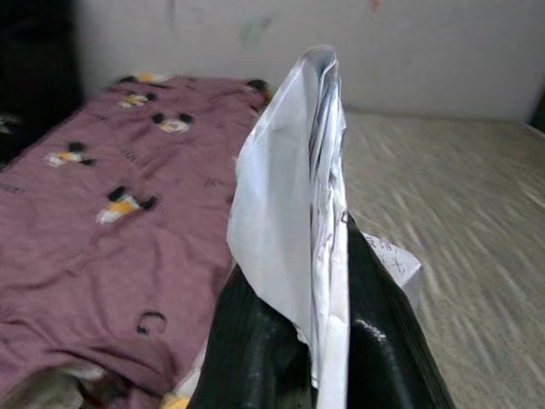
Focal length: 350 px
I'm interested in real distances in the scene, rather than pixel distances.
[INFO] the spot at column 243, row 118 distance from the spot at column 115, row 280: 75.6 cm
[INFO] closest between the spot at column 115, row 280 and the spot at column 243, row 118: the spot at column 115, row 280
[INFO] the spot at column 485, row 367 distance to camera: 49.2 cm
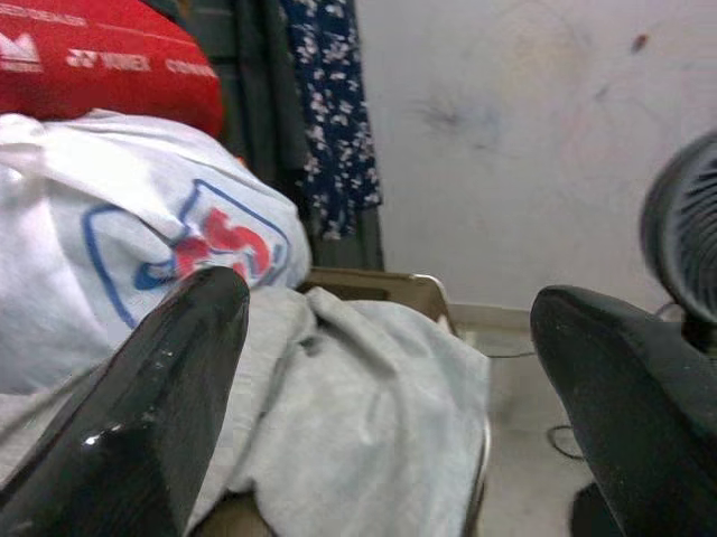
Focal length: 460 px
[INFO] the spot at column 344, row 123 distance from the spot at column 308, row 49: 25.3 cm
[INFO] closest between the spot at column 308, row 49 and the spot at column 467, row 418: the spot at column 467, row 418
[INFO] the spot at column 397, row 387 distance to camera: 26.8 cm
